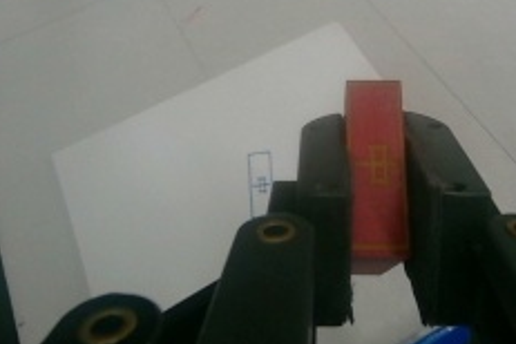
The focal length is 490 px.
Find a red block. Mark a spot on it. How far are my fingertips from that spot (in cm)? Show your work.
Where the fingertips would meet: pixel (365, 155), depth: about 11.2 cm
Red block: pixel (371, 97), depth: about 10.0 cm
Forward = object depth - fingertip depth = 10.0 - 11.2 = -1.2 cm
Right of the fingertips: about 0.0 cm
Down from the fingertips: about -1.3 cm
Total distance = sqrt(forward^2 + right^2 + down^2) = sqrt((-1.2)^2 + 0.0^2 + (-1.3)^2) = 1.8 cm
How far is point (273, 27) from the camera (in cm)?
24.7
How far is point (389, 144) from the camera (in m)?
0.094
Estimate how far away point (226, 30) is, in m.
0.249
